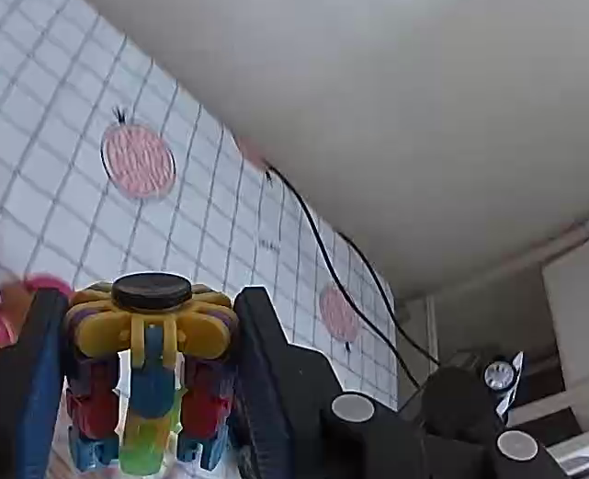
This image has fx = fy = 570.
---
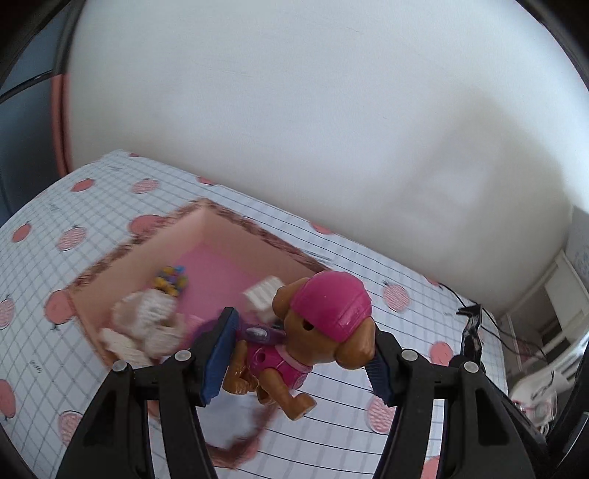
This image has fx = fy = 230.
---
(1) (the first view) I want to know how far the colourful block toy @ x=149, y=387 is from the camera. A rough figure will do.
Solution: 10 cm
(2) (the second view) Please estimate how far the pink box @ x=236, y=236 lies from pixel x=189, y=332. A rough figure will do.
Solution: 15 cm
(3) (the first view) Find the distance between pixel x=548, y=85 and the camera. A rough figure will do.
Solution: 53 cm
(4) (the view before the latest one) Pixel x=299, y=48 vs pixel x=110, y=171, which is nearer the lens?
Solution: pixel x=110, y=171
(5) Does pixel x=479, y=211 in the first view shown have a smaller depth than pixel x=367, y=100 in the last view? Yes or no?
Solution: no
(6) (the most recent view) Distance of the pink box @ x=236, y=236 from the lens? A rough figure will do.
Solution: 31 cm
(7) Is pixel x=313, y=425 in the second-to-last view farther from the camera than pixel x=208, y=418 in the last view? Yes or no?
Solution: no
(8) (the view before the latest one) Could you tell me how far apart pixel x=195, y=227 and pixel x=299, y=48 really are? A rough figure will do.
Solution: 20 cm
